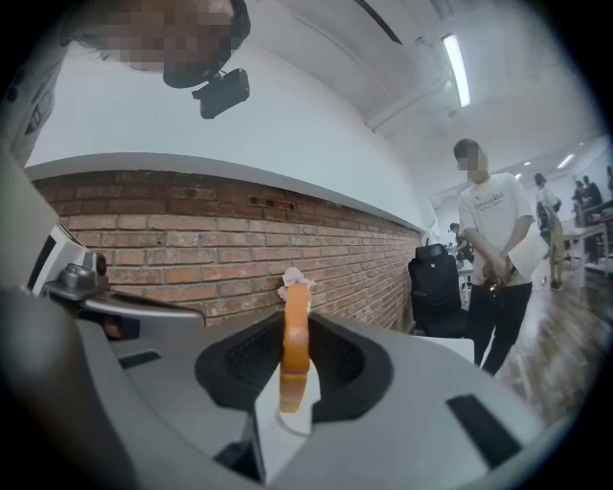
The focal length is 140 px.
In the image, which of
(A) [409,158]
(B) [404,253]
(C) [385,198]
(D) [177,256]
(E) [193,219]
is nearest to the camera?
(D) [177,256]

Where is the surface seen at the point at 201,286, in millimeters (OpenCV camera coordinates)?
(-328, 136, 395)

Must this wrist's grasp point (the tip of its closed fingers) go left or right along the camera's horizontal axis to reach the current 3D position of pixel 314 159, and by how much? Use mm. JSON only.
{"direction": "right", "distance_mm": 55}

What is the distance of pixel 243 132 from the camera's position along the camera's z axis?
1.456 ft

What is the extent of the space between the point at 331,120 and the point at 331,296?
123.4 centimetres

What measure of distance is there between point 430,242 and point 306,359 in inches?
121.87

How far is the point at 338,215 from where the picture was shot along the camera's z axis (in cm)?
86.4

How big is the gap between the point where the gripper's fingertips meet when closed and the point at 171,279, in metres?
0.466

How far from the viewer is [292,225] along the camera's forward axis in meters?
0.654

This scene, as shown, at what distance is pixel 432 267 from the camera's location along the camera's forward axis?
113.0 cm

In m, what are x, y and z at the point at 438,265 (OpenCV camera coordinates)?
(1.301, 0.210, 1.108)

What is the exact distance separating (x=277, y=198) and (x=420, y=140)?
305.5 cm

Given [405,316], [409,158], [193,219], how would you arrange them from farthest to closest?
[409,158] > [405,316] > [193,219]

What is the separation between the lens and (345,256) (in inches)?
32.57

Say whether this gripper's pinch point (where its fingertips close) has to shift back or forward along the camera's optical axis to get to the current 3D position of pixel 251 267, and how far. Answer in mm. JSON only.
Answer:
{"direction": "forward", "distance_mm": 401}

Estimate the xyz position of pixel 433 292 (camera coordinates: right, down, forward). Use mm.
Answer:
(1145, 431, 1001)

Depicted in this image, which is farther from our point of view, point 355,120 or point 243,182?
point 355,120

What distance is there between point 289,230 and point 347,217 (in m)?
0.455

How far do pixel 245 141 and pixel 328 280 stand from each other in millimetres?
707

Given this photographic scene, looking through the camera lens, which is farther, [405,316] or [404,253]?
[404,253]

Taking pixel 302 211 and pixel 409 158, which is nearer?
pixel 302 211

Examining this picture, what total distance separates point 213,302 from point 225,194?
391mm

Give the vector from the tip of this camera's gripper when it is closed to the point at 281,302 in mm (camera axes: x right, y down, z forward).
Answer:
(-86, 180, 438)

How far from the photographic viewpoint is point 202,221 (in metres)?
0.433

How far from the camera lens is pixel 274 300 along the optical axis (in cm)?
53.1

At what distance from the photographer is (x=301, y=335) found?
0.332 ft

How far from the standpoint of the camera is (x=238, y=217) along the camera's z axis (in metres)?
0.515
